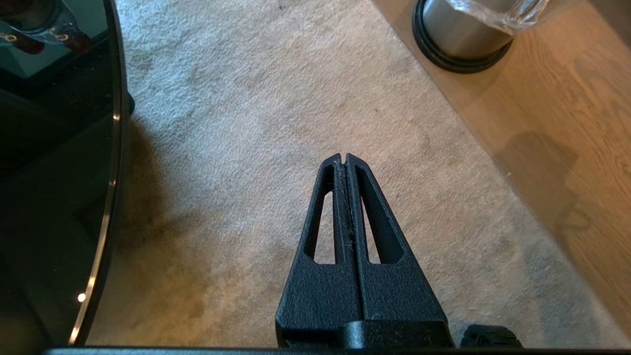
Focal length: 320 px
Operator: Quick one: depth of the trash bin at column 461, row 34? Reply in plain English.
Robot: Looking through the camera, the trash bin at column 461, row 34 is about 62.9 centimetres away.
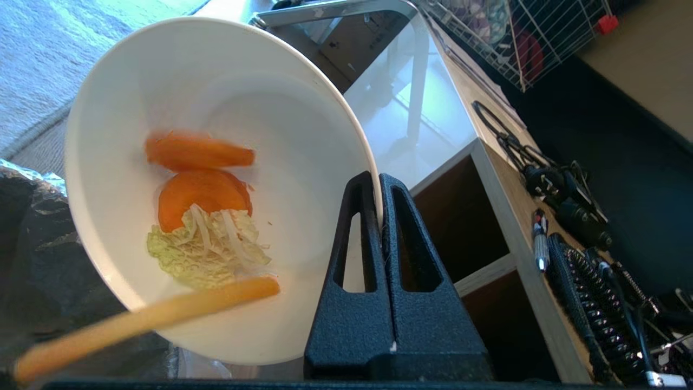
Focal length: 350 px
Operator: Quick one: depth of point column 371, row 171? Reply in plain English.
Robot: Looking through the camera, point column 371, row 171 is about 11.5 centimetres away.
